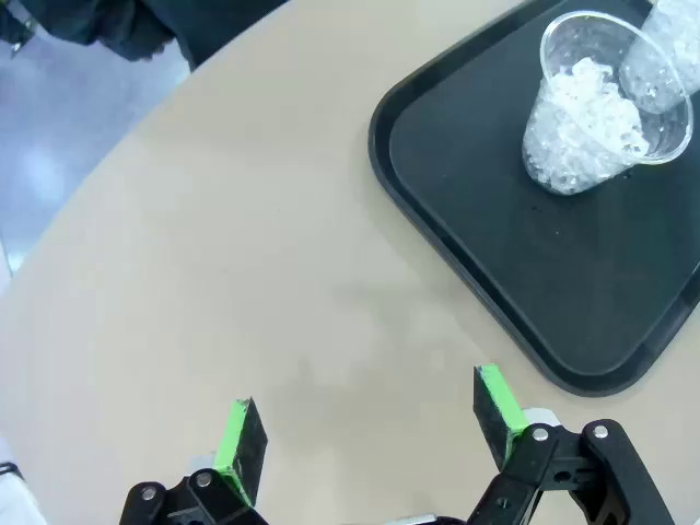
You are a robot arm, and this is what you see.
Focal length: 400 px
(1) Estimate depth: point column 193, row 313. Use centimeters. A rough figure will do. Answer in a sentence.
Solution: The distance from the camera to point column 193, row 313 is 28 cm.
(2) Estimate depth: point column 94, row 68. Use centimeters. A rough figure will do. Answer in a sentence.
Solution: The distance from the camera to point column 94, row 68 is 154 cm.
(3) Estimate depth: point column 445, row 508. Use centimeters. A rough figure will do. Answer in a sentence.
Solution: The distance from the camera to point column 445, row 508 is 23 cm.
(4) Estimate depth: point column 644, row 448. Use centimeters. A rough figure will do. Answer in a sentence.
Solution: The distance from the camera to point column 644, row 448 is 22 cm.
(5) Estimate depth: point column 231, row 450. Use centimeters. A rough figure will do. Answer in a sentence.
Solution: The distance from the camera to point column 231, row 450 is 11 cm.
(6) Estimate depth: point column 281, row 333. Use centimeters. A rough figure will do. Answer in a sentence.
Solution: The distance from the camera to point column 281, row 333 is 26 cm.
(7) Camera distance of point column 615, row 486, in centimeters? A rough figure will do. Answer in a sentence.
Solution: Measured from the camera, point column 615, row 486 is 7 cm away.
